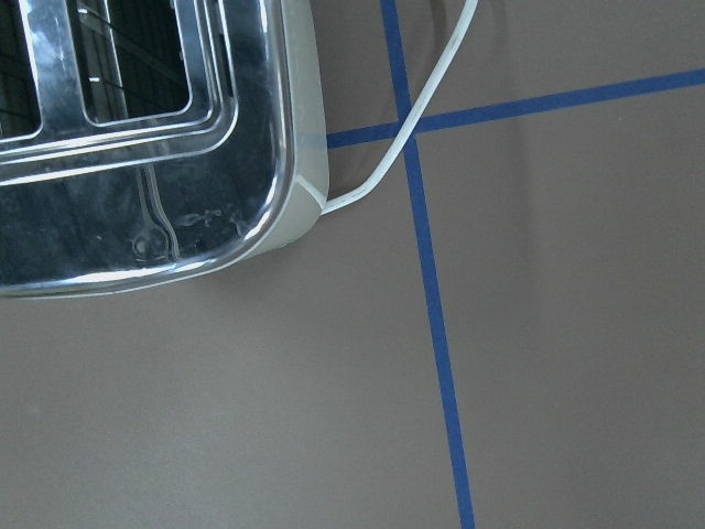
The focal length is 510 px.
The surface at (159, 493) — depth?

0.385 meters

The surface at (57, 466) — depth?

0.386 meters

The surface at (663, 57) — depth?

0.338 meters

